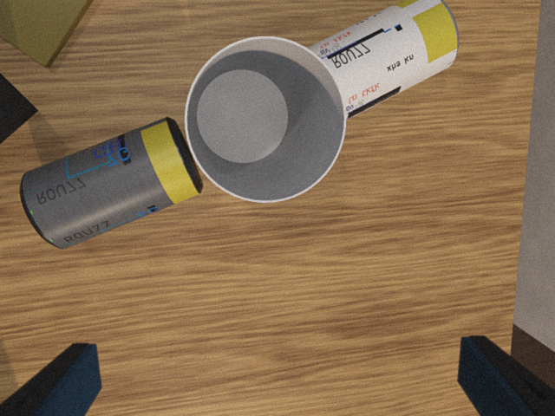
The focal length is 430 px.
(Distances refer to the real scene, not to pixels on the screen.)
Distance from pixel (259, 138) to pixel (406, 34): 14.5 centimetres
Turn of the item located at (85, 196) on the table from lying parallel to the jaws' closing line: 20 degrees
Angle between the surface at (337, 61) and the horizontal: 26 degrees
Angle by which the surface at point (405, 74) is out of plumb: 57 degrees
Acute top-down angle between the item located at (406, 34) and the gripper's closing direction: 25 degrees
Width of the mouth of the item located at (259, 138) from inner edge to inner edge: 9.1 centimetres
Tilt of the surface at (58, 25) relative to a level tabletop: 0 degrees
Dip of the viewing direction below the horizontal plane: 73 degrees
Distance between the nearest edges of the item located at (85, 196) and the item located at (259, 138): 1.0 centimetres
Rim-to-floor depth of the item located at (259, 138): 13.7 centimetres
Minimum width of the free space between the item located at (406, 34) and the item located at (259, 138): 0.9 centimetres
